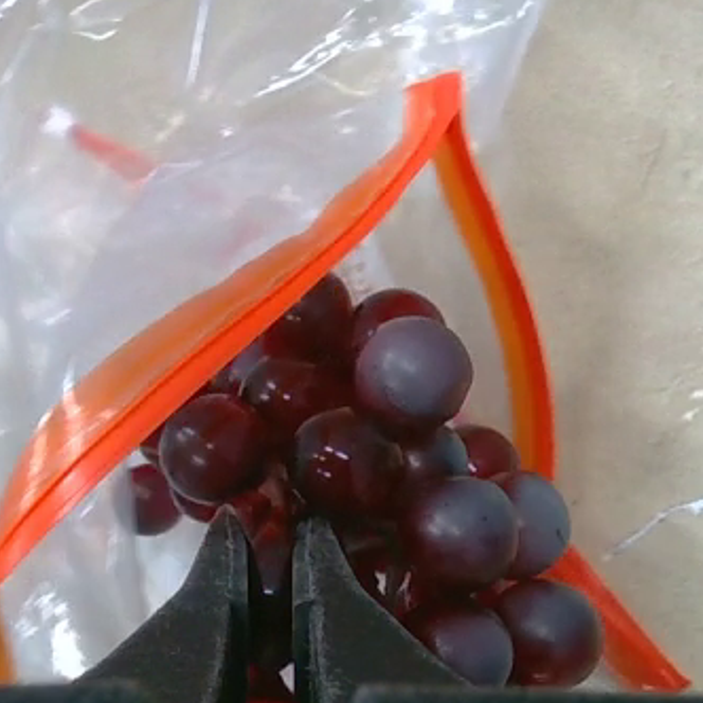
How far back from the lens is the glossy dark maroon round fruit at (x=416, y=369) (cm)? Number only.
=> 13.9
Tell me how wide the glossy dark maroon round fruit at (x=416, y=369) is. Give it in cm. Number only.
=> 1.9
